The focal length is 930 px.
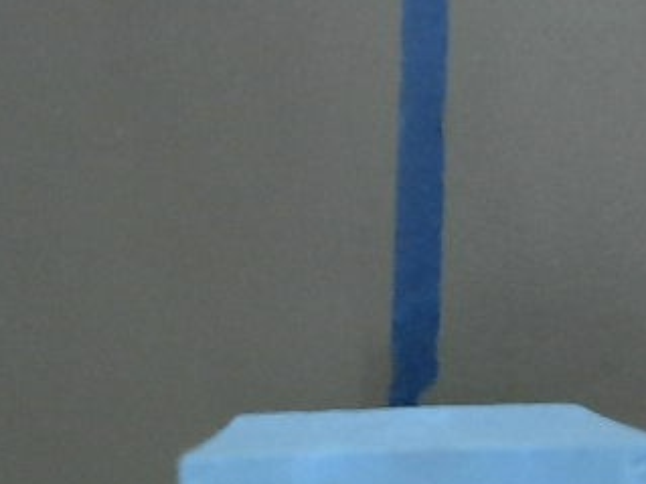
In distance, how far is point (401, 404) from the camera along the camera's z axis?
190 millimetres

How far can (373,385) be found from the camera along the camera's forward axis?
191 millimetres

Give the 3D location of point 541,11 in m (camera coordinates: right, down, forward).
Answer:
(0.046, -0.049, 0.196)

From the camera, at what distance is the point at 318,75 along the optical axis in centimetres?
19.7

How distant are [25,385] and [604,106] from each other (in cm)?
13.3

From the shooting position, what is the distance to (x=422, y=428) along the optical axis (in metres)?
0.143

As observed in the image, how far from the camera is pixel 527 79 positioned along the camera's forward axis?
7.66 inches

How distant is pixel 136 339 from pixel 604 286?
3.79 inches

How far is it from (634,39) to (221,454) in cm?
12.6

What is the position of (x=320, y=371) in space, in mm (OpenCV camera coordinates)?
(0, 26, 191)

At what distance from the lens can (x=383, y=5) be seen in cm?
19.7

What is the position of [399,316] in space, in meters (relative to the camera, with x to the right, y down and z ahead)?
(0.016, 0.015, 0.191)

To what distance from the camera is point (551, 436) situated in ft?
0.437

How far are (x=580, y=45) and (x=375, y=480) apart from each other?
0.111m

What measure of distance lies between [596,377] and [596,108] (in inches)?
2.19

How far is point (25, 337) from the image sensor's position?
194 millimetres

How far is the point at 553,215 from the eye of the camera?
192 millimetres
